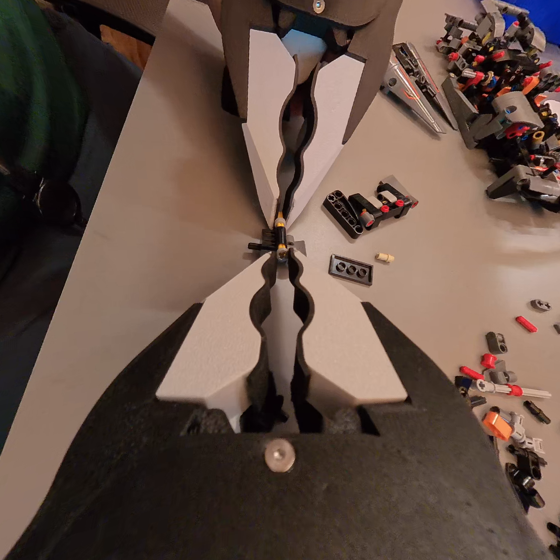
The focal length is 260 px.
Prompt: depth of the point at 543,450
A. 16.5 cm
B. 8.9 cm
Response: A

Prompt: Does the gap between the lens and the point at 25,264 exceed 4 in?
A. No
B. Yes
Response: B

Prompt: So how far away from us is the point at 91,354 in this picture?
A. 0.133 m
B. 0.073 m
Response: A

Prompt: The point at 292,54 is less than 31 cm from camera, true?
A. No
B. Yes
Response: B

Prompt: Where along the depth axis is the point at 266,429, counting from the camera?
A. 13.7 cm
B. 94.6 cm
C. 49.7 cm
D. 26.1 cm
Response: A

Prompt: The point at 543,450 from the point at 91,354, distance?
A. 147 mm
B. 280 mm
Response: B

